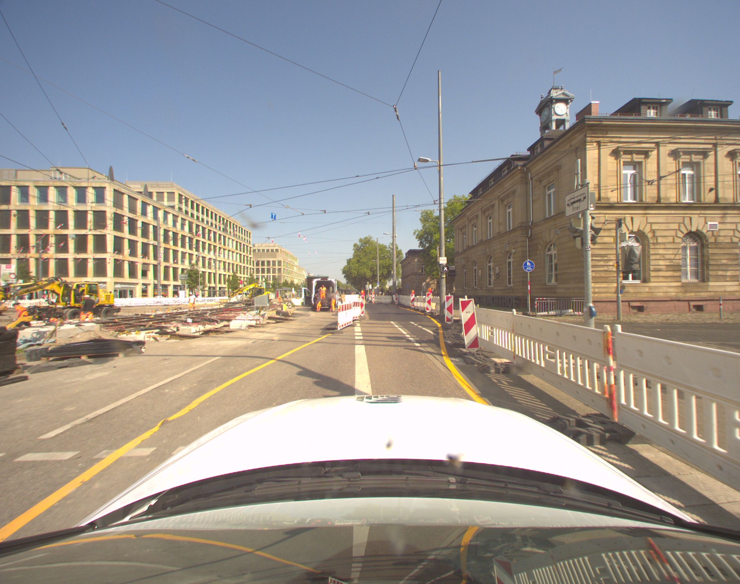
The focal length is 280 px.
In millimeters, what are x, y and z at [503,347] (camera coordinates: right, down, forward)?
(2564, 1137, 5551)

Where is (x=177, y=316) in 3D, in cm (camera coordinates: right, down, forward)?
(-1383, 185, 1940)

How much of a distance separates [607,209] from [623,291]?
5013 millimetres

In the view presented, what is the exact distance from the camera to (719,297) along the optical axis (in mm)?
15055

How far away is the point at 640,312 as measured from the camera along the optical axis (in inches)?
586

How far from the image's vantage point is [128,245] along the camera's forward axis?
47.0m

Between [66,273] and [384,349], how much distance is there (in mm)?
60034

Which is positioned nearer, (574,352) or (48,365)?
(574,352)

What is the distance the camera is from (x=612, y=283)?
14.9 meters

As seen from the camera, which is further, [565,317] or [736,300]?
[736,300]

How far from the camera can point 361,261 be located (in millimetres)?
77019

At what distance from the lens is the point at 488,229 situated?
2585 centimetres

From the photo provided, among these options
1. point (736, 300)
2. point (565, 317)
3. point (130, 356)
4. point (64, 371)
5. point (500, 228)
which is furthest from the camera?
point (500, 228)

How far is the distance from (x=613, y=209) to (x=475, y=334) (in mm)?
14962

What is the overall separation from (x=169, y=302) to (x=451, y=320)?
1610 inches

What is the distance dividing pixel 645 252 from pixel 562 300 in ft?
18.4

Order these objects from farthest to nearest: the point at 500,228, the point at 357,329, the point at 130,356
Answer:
the point at 500,228 > the point at 357,329 > the point at 130,356

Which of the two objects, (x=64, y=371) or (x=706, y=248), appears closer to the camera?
(x=64, y=371)

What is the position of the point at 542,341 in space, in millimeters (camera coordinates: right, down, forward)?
(2484, 750, 4112)

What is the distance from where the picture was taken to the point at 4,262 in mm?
42667

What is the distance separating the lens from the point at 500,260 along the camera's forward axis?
23164mm

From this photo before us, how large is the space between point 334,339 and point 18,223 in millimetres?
65495

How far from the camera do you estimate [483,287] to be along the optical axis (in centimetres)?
2649
